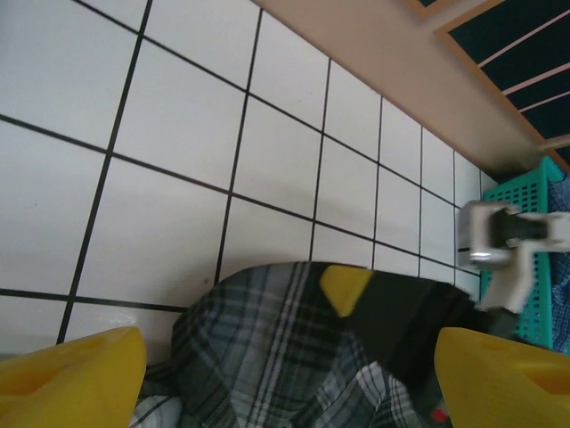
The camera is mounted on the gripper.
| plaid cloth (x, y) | 267,357 |
